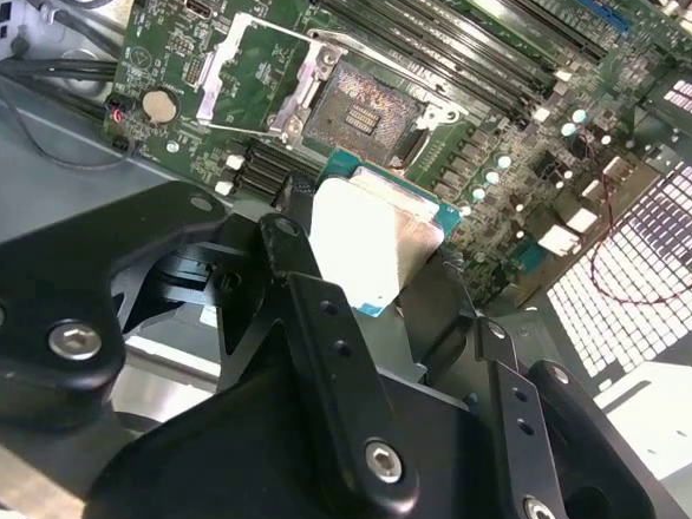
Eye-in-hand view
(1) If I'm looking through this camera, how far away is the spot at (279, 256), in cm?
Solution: roughly 9.8 cm
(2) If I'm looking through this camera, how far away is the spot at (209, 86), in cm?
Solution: roughly 23.3 cm
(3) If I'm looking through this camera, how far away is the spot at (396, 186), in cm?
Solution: roughly 13.7 cm
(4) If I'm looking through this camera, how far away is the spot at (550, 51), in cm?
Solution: roughly 26.4 cm
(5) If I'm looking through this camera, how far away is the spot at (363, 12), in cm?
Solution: roughly 25.4 cm
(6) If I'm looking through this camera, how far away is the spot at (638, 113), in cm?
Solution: roughly 28.8 cm
